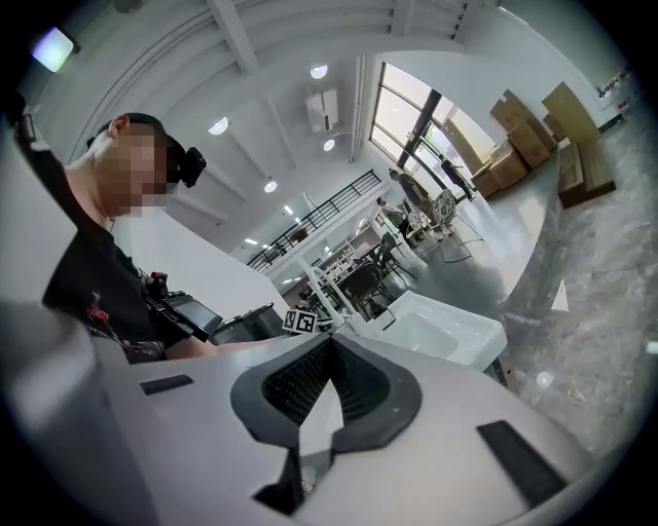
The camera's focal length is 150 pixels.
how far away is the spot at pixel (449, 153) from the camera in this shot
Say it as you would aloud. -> three hundred thirty-four centimetres
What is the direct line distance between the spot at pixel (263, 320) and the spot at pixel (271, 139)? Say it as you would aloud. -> six hundred six centimetres
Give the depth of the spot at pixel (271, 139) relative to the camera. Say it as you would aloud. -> four hundred seventy-five centimetres
